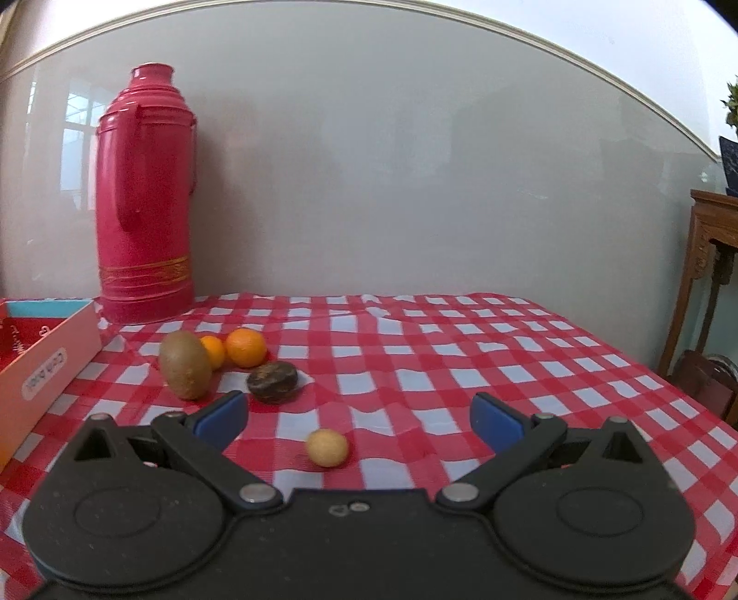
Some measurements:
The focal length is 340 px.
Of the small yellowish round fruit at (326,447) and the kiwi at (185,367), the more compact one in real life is the small yellowish round fruit.
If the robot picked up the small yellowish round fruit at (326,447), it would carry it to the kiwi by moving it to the left in the frame.
